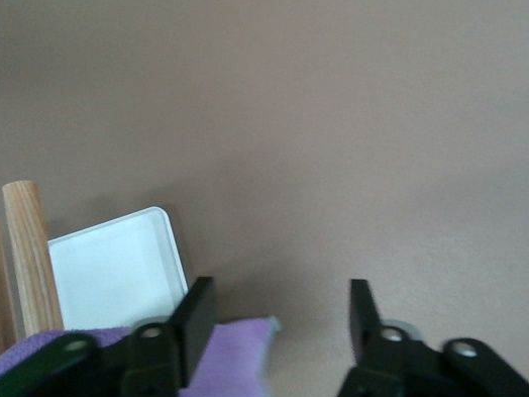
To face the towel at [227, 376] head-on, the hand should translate 35 millimetres to the left and 66 millimetres down.
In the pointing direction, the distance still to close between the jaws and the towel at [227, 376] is 56 millimetres.
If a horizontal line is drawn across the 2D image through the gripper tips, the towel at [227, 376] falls below it.
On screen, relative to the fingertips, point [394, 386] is lower.
